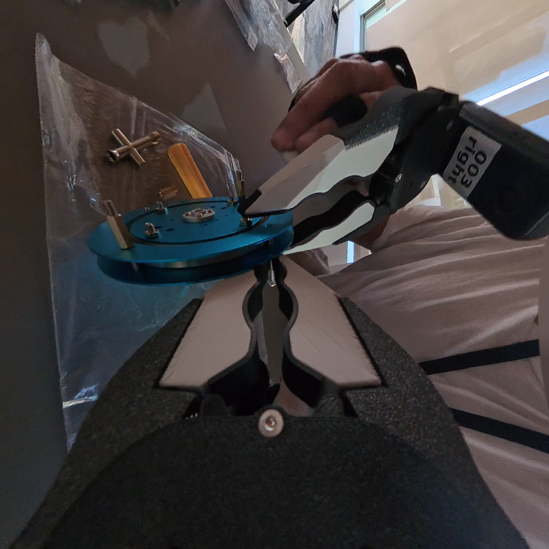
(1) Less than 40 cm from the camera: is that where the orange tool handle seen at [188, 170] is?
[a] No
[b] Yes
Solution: b
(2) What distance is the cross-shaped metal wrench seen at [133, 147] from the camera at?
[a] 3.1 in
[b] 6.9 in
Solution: b
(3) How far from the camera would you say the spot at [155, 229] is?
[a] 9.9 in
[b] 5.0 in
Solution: b
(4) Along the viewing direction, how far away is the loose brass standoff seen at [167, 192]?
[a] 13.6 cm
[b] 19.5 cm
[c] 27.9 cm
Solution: b
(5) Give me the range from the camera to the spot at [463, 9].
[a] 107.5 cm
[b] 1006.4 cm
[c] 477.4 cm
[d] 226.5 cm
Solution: d
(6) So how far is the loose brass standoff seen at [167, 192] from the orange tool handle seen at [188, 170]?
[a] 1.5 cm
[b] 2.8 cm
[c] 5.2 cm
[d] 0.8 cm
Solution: b
